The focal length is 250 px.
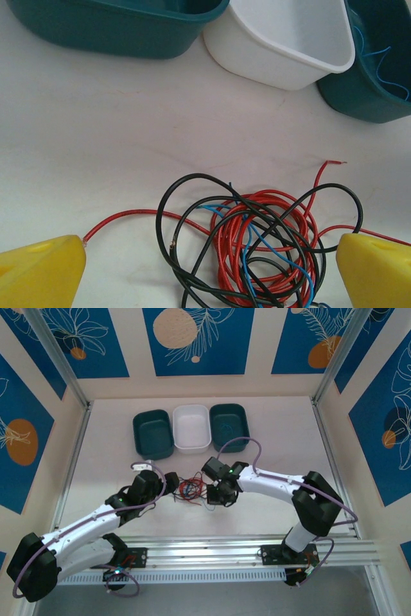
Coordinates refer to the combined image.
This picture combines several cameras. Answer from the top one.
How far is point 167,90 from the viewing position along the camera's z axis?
0.224 meters

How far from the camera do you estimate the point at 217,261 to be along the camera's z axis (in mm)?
196

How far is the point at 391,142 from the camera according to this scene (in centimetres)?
36.9

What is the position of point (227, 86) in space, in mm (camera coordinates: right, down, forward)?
(22, -68, 257)

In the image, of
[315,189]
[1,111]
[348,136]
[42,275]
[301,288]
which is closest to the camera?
[42,275]

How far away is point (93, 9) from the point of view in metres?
0.151

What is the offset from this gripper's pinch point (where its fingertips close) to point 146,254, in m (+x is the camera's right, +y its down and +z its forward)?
(-0.043, 0.036, 0.082)

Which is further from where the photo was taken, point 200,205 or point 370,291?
point 200,205

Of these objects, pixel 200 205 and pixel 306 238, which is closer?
pixel 200 205

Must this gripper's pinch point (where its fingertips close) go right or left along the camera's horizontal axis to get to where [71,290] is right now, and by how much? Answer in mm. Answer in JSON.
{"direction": "left", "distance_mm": 48}

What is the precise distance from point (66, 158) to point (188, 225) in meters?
0.099

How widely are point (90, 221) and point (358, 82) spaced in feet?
0.975

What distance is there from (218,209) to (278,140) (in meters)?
0.109

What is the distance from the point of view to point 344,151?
1.026 feet

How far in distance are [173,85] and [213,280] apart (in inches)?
6.52

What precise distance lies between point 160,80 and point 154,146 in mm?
63

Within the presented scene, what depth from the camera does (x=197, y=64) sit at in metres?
0.248

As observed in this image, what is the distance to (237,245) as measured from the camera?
187mm

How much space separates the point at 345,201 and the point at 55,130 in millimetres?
296

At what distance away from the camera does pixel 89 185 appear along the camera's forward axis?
0.173 meters

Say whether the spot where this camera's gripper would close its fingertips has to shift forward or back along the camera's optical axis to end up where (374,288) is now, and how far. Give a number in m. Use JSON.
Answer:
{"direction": "back", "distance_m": 0.020}

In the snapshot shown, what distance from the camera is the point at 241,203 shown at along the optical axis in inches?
8.03

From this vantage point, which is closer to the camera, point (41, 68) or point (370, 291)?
point (370, 291)

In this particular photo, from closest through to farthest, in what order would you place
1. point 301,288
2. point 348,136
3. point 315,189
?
point 301,288
point 315,189
point 348,136

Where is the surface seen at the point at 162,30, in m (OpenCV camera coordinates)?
(-0.030, -0.087, 0.178)

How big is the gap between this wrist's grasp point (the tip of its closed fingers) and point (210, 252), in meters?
0.111

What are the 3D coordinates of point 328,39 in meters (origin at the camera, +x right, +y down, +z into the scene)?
(0.145, -0.136, 0.297)
